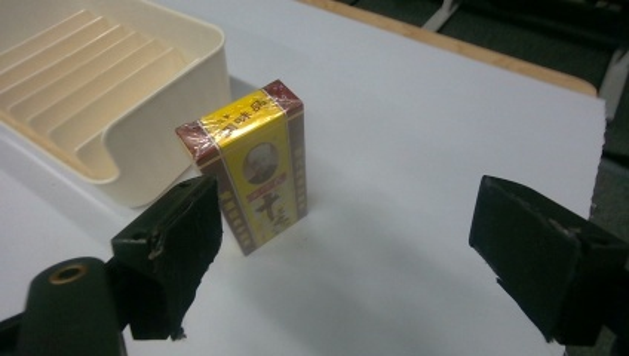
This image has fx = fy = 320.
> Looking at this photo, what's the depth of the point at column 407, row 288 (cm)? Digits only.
22.9
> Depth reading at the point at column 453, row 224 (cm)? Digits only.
25.7
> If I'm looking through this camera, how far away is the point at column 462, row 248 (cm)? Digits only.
24.5
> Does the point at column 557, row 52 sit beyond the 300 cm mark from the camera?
No
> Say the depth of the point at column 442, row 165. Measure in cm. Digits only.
28.9
